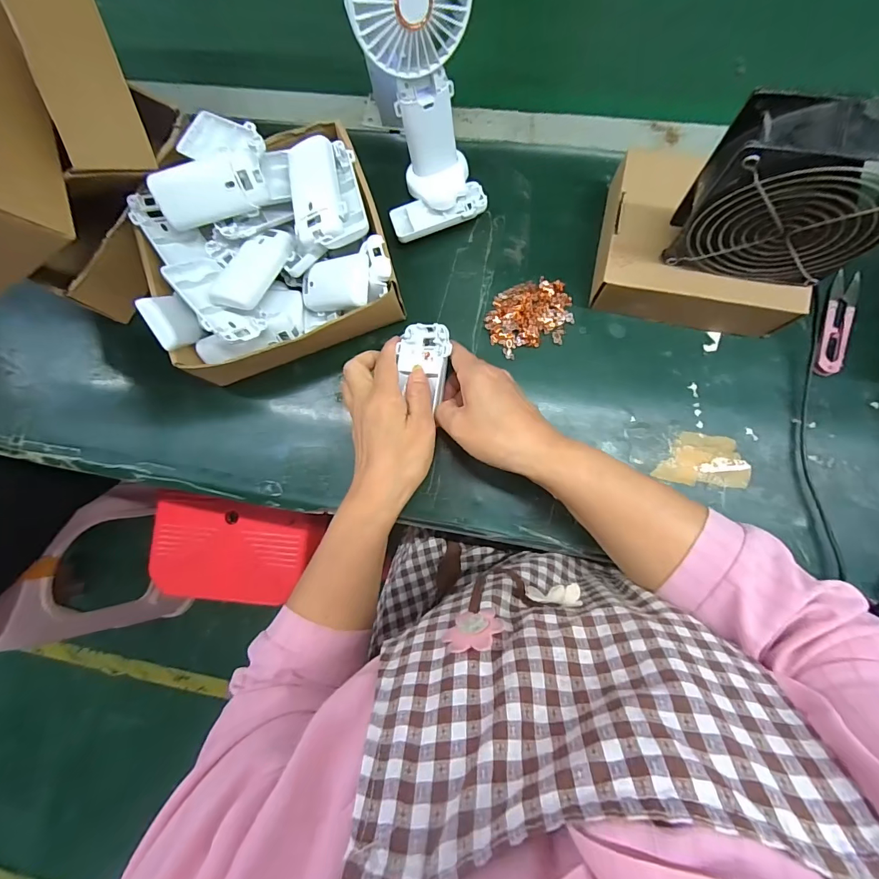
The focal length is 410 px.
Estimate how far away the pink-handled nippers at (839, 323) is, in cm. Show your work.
Opposite edges: (843, 271), (819, 376)
Actual size ≈ 9.7 cm
Apparent size = √((843 − 819)² + (376 − 271)²) = 108 px
Depth = focal length × actual size / apparent size = 410 × 9.7 / 108 = 36.8 cm
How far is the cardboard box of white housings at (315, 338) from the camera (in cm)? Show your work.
Opposite edges: (149, 293), (377, 208)
Actual size ≈ 23.0 cm
Apparent size = √((377 − 149)² + (293 − 208)²) = 243 px
Depth = focal length × actual size / apparent size = 410 × 23.0 / 243 = 38.8 cm
